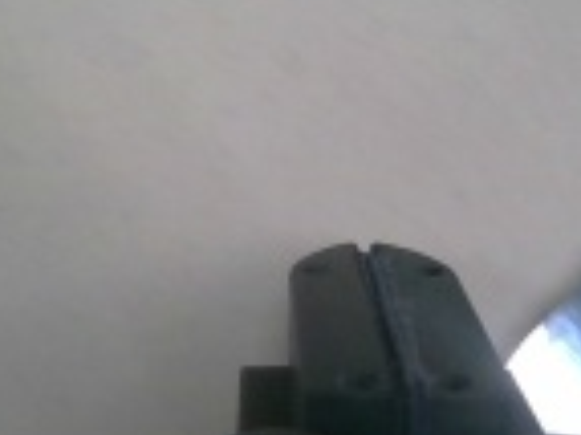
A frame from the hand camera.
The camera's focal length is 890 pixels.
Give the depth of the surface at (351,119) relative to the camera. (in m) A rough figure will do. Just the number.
0.12
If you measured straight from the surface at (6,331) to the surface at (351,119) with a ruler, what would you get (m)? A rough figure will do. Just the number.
0.05
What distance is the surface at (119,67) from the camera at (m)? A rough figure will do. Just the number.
0.12
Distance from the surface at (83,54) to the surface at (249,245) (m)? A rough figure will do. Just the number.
0.04
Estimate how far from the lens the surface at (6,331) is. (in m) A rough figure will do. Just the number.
0.12
